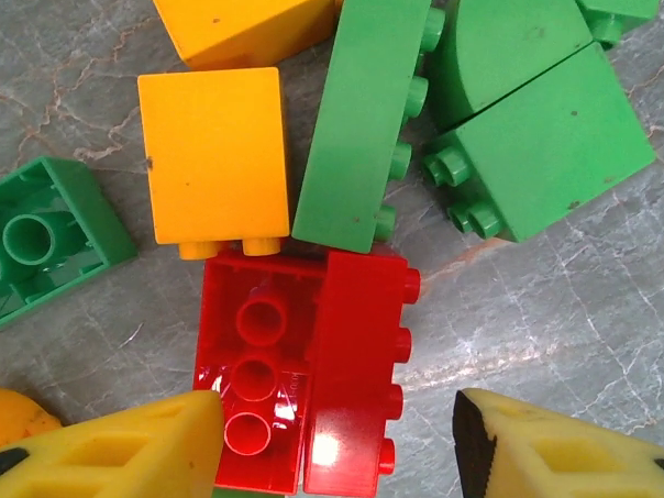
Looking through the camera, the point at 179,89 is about 0.096 m away.
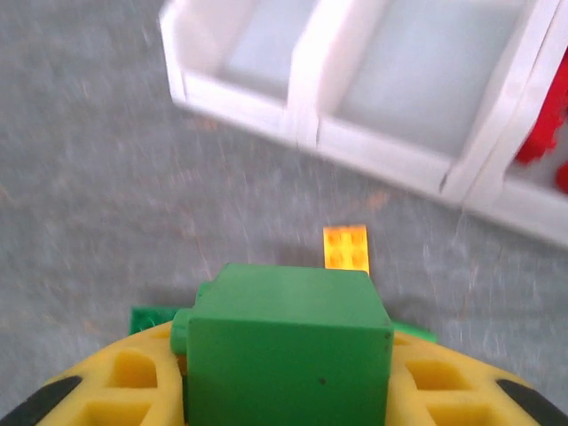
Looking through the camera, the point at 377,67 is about 0.285 m away.
